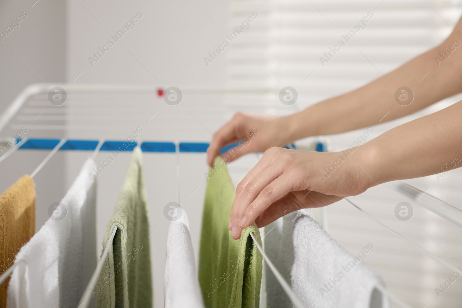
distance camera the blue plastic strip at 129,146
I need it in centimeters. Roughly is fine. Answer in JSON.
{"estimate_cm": 72}

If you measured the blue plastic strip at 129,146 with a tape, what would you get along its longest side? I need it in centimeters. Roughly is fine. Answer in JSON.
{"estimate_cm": 52}

